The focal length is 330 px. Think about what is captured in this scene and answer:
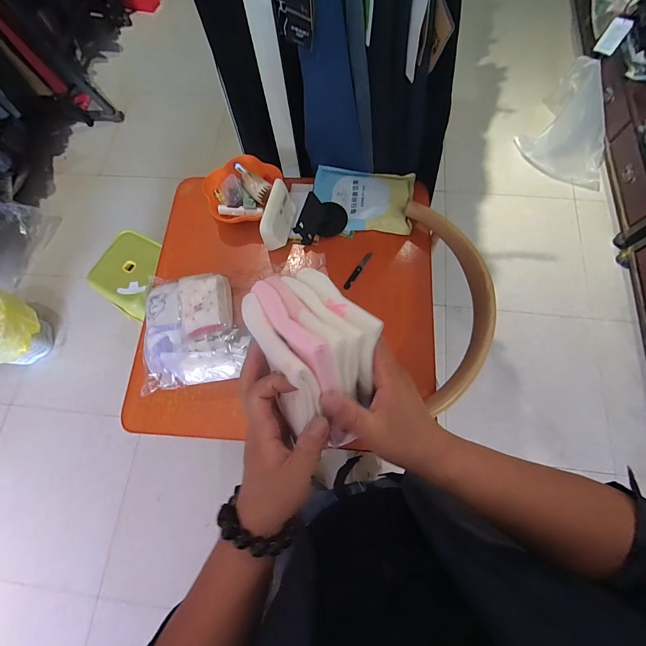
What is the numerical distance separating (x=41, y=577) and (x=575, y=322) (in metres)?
2.23

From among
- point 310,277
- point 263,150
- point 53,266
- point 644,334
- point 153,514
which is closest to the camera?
point 310,277

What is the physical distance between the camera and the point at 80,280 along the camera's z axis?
1.40 m

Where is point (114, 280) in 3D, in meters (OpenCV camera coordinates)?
(-0.718, -0.145, 1.146)

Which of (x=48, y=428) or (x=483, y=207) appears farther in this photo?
(x=483, y=207)

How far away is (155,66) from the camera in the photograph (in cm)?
191.9

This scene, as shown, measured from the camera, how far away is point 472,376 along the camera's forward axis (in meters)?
0.64

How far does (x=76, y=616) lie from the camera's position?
1.16 meters

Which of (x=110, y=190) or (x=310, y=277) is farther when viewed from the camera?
(x=110, y=190)

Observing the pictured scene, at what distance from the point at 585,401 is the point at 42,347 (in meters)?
2.13

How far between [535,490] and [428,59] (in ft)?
2.05

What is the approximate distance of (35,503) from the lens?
122.3 cm

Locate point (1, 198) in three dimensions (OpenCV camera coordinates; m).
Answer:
(-1.367, -0.531, 1.414)

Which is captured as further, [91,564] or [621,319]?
[621,319]

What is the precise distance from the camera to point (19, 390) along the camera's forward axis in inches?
53.00

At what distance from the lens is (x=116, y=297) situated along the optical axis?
1.15 metres

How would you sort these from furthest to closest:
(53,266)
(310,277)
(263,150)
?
(53,266)
(263,150)
(310,277)

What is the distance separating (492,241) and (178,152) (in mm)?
1752

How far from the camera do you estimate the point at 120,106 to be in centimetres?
186.4

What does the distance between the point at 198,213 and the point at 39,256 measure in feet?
4.05

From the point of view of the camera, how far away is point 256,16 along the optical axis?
0.59 metres

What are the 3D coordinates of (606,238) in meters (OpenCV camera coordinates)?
(1.243, -0.373, 1.458)

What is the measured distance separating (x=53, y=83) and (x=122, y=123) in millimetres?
373
